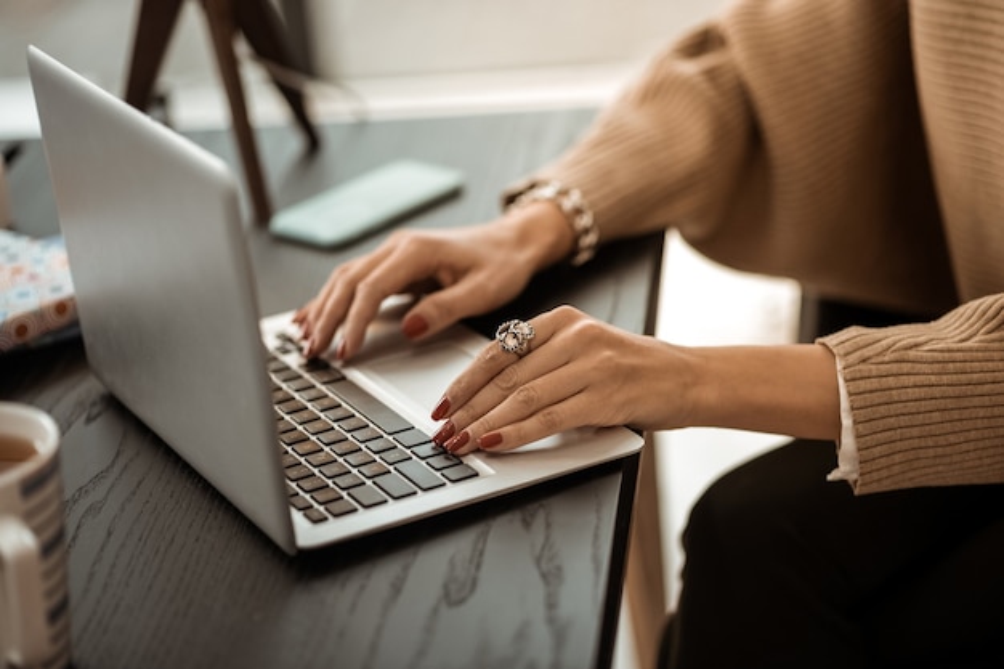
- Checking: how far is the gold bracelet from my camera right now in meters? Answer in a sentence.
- The camera is separated from the gold bracelet by 1.26 metres.
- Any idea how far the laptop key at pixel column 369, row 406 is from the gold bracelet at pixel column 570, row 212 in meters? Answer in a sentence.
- The distance from the laptop key at pixel column 369, row 406 to the gold bracelet at pixel column 570, row 212 is 0.28 metres.
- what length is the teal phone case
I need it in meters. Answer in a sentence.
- The real-world length of the teal phone case comes to approximately 0.14 metres.
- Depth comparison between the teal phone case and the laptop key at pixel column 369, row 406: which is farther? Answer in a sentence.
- Of the teal phone case and the laptop key at pixel column 369, row 406, the camera is farther from the teal phone case.
